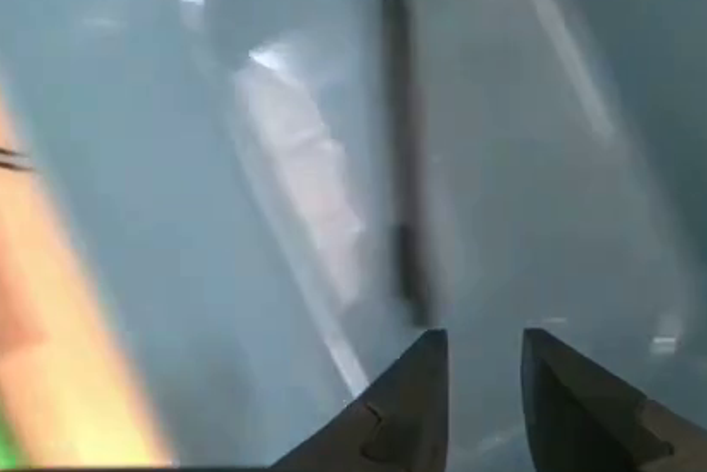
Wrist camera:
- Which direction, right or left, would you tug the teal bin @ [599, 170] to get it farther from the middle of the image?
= right
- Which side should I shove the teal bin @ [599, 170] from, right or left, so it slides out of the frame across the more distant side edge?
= right
